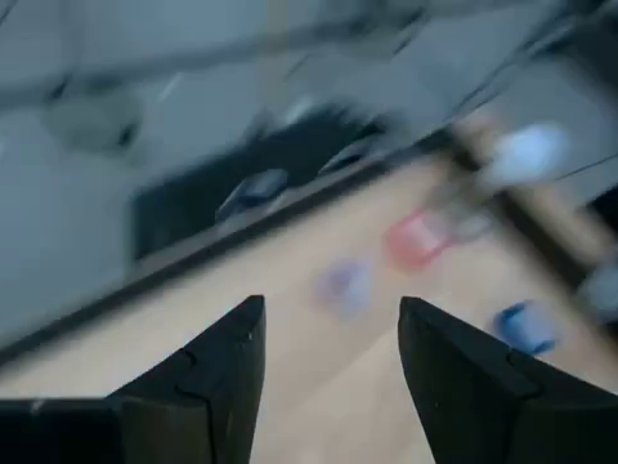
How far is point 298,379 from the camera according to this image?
0.39 m

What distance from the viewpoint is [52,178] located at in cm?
136.1

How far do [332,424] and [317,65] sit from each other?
2118 millimetres

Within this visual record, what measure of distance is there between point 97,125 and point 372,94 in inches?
54.41

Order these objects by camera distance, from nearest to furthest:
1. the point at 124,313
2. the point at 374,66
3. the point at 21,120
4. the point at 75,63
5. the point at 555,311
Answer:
the point at 124,313, the point at 555,311, the point at 21,120, the point at 75,63, the point at 374,66

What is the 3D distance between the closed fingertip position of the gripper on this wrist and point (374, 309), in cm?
36.1

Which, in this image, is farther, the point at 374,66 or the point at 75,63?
the point at 374,66

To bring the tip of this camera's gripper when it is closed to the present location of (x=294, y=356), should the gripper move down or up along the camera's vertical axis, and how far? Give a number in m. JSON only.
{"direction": "down", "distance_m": 0.099}

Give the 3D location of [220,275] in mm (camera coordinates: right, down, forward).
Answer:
(-89, 43, 416)

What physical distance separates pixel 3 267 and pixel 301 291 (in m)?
1.14

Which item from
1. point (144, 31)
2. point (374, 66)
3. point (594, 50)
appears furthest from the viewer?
point (374, 66)

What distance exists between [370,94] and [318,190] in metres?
1.90

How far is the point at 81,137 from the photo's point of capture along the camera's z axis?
4.873 ft

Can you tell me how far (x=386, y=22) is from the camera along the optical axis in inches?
99.58

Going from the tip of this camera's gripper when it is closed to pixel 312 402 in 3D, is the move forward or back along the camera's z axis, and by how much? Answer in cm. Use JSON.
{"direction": "forward", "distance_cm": 27.1}

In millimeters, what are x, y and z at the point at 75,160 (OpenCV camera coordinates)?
(-824, -252, 1428)

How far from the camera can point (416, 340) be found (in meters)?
0.09

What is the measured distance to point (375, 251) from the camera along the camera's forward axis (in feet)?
1.65

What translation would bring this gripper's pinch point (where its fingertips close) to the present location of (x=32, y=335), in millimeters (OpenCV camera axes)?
(-223, 62, 207)

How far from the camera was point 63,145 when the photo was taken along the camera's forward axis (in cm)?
144.5

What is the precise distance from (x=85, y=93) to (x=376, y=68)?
5.095 feet

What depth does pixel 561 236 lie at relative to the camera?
624 mm

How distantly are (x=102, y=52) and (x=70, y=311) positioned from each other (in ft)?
5.86

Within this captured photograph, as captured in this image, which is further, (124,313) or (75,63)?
(75,63)

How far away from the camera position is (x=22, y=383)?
1.009ft

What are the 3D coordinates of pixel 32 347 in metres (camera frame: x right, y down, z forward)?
(-0.215, 0.090, 0.311)
